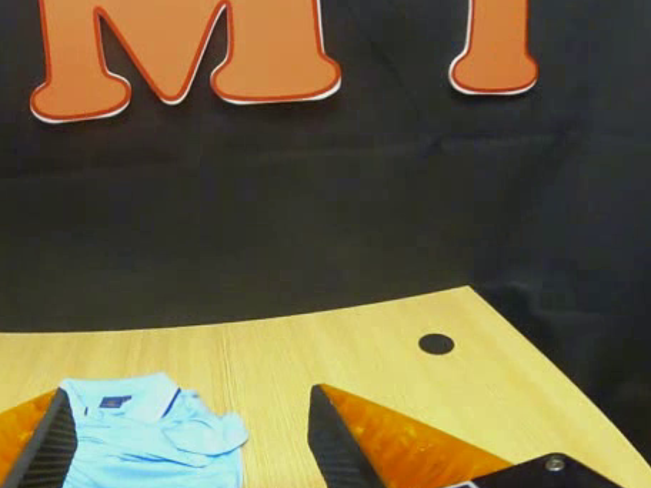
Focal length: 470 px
greater camera distance (the bench at pixel (349, 360), the folded shirt at pixel (149, 461))	The bench.
distance between the point at (296, 307) and the folded shirt at pixel (149, 461)	36cm.
direct distance the point at (497, 333)–the bench at pixel (349, 360)	24cm.
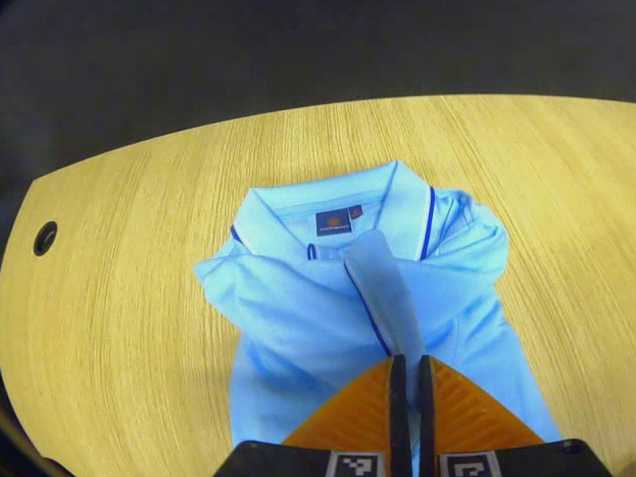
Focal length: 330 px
greater camera distance (the point at (204, 168), the light blue shirt at pixel (332, 309))	The point at (204, 168).
distance between the light blue shirt at pixel (332, 309) and the point at (227, 148)	26cm.
direct distance the point at (284, 322)–the point at (273, 378)	5cm.
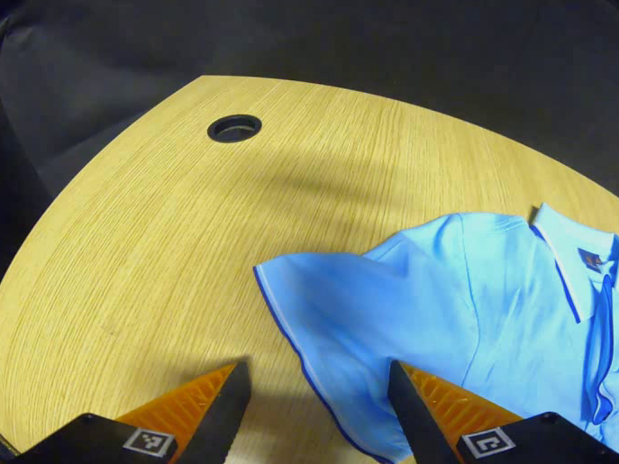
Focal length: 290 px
greater camera distance (the point at (92, 149), the wooden table at pixel (122, 280))	The point at (92, 149).
distance between the point at (92, 149) and the wooden table at pixel (122, 280)	31cm.
direct distance the light blue polo shirt at pixel (492, 309)–the point at (511, 247)	6cm.
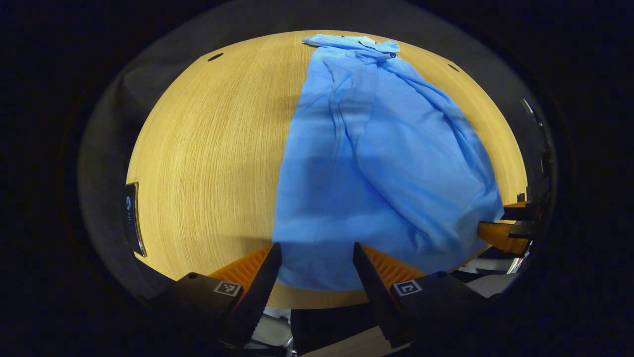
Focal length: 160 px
greater camera distance (the point at (371, 255), the round wooden table at pixel (208, 158))	The round wooden table at pixel (208, 158).
distance between the round wooden table at pixel (208, 158) and the point at (371, 255)	22cm.
direct distance the point at (425, 127)–the light blue shirt at pixel (376, 163)	10cm.
